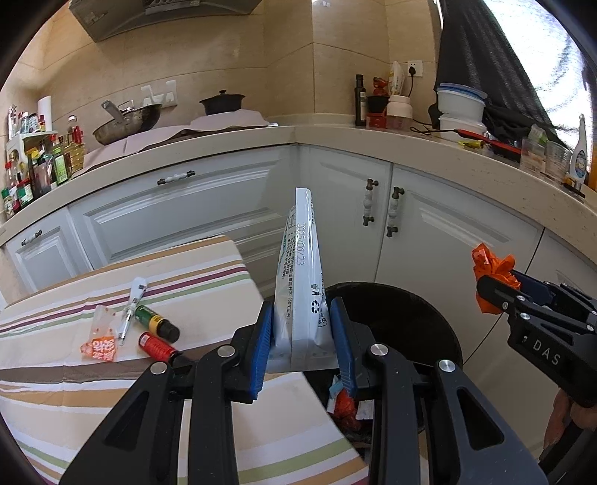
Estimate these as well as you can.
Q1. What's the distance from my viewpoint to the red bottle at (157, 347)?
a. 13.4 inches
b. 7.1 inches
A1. b. 7.1 inches

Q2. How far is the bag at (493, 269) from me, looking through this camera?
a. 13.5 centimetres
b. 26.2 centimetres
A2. a. 13.5 centimetres

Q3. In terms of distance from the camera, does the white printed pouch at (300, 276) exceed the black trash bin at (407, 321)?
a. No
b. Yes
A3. a. No

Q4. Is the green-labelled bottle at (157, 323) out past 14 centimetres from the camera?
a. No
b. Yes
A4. b. Yes

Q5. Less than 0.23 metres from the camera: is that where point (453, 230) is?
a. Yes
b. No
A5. b. No

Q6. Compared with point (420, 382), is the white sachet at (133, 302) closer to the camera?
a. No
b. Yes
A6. a. No

